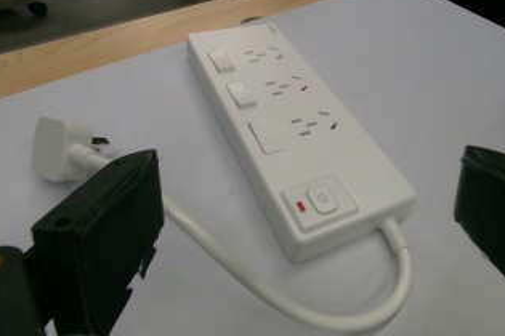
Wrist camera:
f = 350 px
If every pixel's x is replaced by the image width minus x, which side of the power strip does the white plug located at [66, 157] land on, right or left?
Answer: Right
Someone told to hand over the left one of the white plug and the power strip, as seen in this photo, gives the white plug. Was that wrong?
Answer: No
